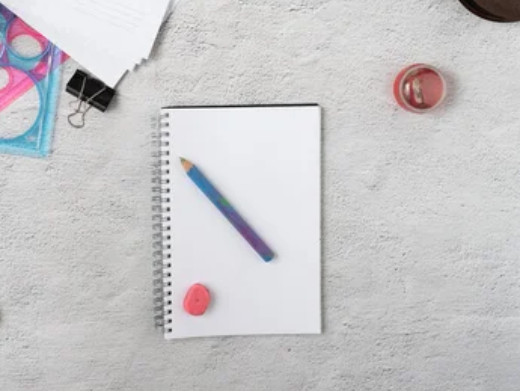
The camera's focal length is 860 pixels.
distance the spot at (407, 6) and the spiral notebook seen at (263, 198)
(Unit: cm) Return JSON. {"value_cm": 21.8}
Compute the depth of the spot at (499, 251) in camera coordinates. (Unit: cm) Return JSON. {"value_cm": 79.7}
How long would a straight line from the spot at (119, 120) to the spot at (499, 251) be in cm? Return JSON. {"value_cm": 37.3}
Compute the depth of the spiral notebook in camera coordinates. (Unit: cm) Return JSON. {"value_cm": 78.5}
